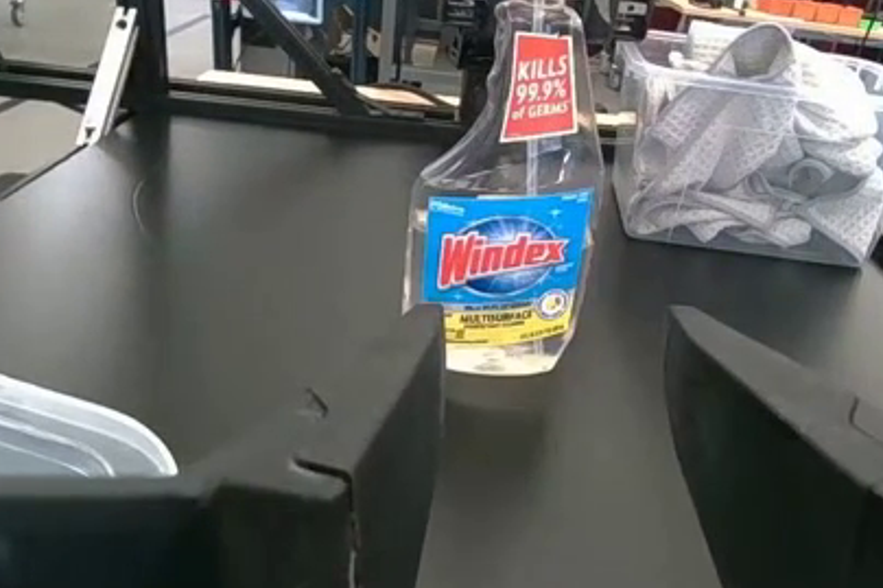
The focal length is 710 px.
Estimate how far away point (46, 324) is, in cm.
40.0
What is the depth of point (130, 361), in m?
0.38
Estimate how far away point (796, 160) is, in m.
0.56
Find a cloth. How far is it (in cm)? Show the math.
Location: (759, 147)
Endpoints: (753, 243), (777, 28)
Apparent size = √((777 − 753)² + (243 − 28)²) = 216 px
Real size ≈ 17.9 cm
Distance from the camera = focal length × real size ÷ apparent size = 710 × 17.9 ÷ 216 = 58.8 cm
